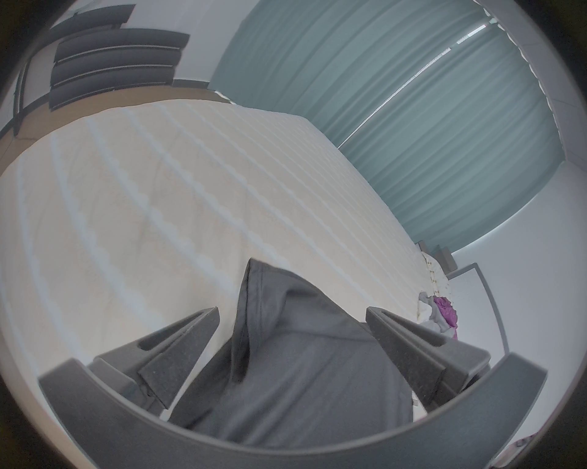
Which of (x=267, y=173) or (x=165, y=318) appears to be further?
(x=267, y=173)

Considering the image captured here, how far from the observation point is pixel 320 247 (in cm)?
31.2

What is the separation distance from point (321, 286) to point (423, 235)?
1.81m

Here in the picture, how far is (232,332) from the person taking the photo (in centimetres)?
14.4

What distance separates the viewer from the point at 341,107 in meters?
1.08

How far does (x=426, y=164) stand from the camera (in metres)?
1.04

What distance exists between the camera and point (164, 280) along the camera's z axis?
0.424 feet

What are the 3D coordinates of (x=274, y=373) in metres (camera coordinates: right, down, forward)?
(-0.020, 0.151, 0.137)

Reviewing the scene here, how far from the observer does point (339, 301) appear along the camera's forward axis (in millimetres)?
266

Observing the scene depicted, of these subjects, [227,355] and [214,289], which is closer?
[227,355]

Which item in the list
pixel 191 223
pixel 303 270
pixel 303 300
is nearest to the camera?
pixel 191 223

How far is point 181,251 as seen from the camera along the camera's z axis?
0.507 ft

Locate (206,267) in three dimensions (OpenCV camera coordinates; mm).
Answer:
(-98, 38, 164)

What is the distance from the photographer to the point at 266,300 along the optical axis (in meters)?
0.18

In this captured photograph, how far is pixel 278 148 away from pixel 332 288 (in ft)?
1.32

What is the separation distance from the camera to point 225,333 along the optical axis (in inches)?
5.47

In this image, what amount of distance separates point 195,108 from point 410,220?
5.963 ft

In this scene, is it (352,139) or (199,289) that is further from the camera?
(352,139)

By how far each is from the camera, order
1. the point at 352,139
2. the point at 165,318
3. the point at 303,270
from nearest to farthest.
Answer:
the point at 165,318 < the point at 303,270 < the point at 352,139

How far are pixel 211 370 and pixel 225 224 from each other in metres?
0.17

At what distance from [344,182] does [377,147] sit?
86.3cm

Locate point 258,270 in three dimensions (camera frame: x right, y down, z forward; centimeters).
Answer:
(-4.4, 4.6, 19.8)

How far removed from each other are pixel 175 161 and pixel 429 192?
176.0cm
